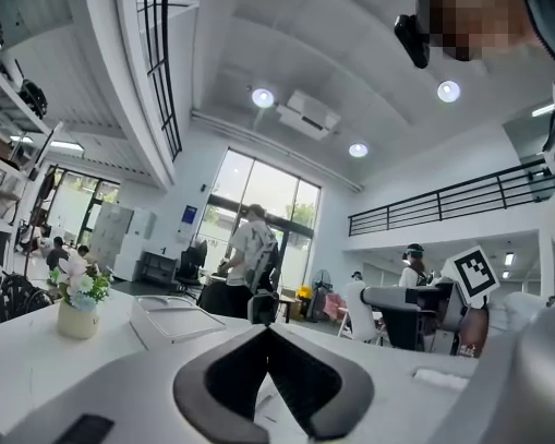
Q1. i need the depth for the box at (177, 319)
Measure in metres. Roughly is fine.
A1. Around 0.4 meters

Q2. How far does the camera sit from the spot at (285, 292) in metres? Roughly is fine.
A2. Around 4.4 meters

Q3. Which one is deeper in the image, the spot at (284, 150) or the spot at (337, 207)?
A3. The spot at (337, 207)

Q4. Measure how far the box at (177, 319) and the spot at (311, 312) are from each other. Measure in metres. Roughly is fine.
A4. Around 4.6 meters

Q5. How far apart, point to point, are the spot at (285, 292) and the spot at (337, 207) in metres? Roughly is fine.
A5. Around 3.4 meters

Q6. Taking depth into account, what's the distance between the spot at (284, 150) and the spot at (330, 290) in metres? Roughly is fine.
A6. Around 4.5 meters

